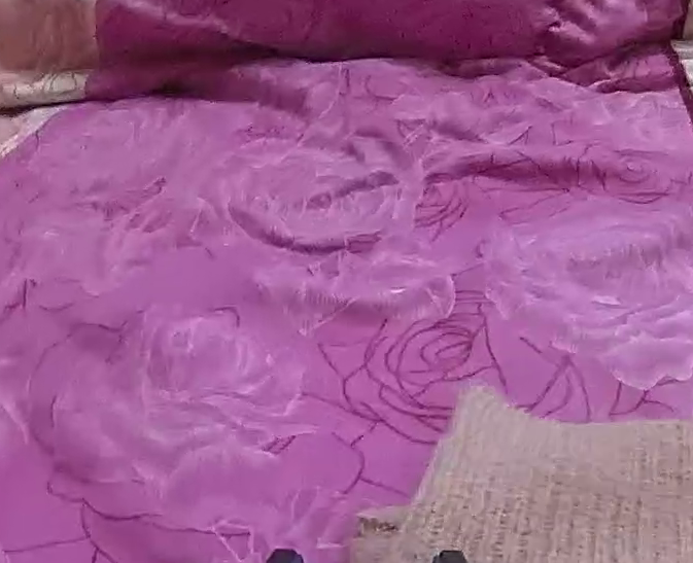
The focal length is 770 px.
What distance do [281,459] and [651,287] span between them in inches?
6.77

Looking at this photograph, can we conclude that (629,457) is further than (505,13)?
No

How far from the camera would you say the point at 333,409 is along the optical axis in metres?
0.257

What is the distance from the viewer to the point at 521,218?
1.148 feet

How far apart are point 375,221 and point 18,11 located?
33.7 cm

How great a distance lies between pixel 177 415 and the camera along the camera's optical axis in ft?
0.805

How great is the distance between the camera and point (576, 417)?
0.247 metres

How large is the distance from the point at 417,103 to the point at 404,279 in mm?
162

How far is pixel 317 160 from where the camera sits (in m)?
0.411

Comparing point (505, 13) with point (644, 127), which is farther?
point (505, 13)

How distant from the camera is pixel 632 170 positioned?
374mm

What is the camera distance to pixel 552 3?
49.3 cm

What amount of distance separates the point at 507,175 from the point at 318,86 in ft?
0.460

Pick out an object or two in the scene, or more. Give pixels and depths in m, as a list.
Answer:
- bed [260,280]: 0.315 m

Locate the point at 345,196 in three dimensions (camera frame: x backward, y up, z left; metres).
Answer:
(-0.379, 0.042, 0.001)

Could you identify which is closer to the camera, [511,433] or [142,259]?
[511,433]

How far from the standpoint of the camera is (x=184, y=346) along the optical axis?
0.271 m

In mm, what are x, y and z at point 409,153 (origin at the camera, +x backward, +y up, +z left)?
(-406, 68, -33)
